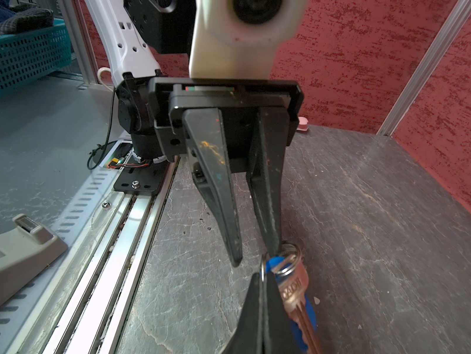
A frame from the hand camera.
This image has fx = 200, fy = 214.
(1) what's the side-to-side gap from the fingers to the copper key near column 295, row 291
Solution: 0.018 m to the right
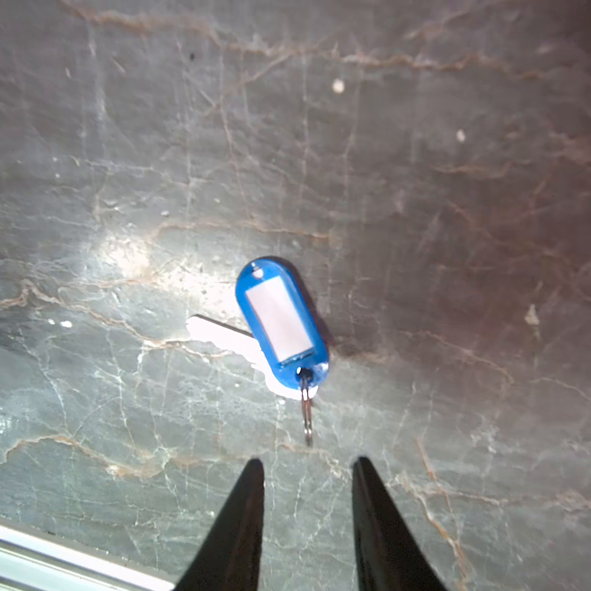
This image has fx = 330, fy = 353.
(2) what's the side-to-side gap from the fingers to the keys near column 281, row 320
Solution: 0.009 m to the left
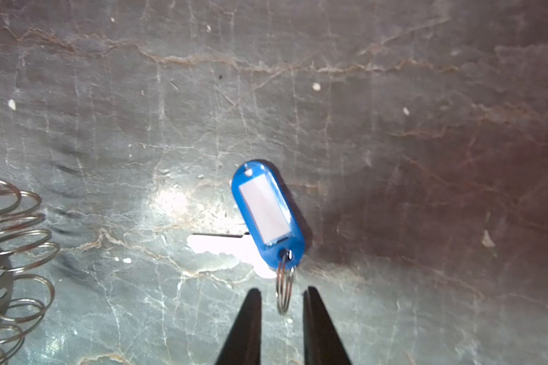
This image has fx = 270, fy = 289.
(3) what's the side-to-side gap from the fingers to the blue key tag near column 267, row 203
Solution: 0.006 m to the left
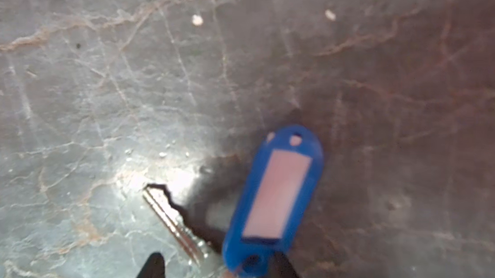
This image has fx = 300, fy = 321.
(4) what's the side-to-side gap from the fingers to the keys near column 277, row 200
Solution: 0.019 m to the right
